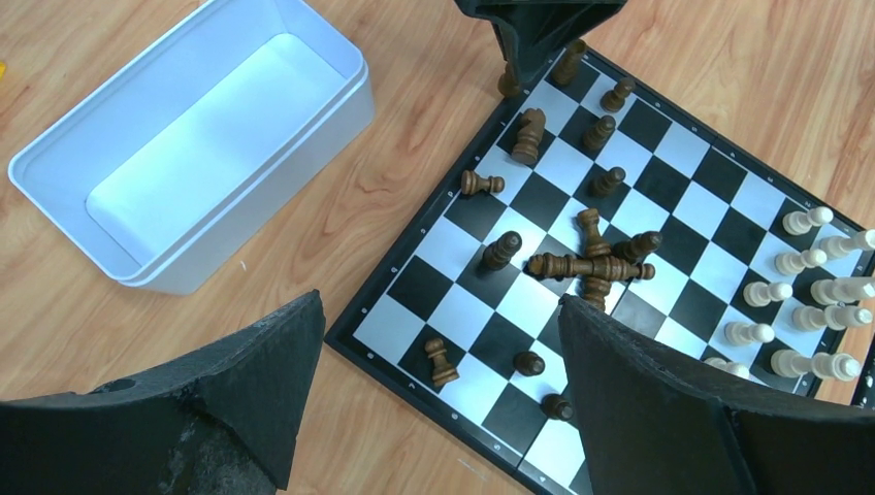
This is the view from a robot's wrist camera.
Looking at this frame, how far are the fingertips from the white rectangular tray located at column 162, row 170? 257 millimeters.
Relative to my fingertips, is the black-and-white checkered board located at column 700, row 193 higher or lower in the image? Higher.
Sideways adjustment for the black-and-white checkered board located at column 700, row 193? Right 180 millimeters.
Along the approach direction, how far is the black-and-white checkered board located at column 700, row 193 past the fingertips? 149 millimeters.
